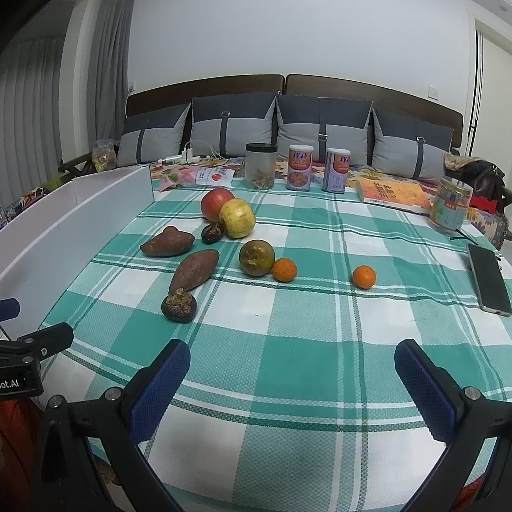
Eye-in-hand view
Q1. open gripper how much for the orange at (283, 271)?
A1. approx. 3.3 cm

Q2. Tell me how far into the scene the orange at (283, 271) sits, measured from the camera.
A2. approx. 31.2 cm

